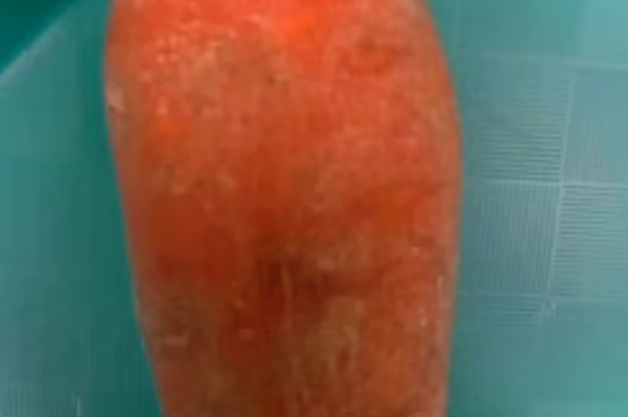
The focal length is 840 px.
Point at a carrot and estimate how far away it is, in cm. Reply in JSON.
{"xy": [276, 78], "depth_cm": 6.4}
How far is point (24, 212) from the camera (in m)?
0.09
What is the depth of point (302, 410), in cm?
7.2
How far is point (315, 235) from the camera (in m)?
0.07
